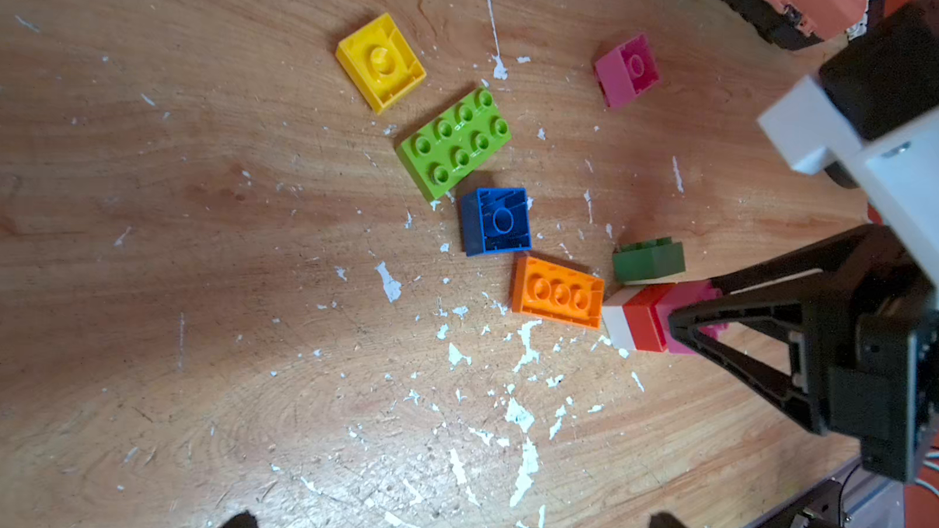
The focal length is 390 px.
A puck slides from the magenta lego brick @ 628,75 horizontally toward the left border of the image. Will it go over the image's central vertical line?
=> yes
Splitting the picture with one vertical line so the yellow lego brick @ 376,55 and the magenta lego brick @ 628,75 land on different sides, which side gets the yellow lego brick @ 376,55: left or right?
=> left
